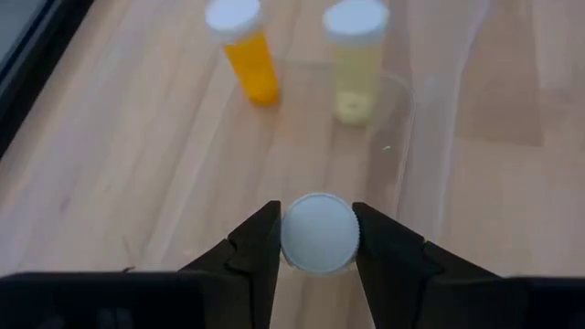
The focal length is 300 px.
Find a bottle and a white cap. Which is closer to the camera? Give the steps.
Bottle: pixel (232, 15), depth ≈ 14.2 cm
White cap: pixel (320, 231), depth ≈ 9.3 cm
Compare the depths: 9.3 < 14.2
Closer: white cap
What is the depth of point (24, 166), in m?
0.198
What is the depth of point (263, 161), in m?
0.178
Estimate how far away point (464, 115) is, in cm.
17.4
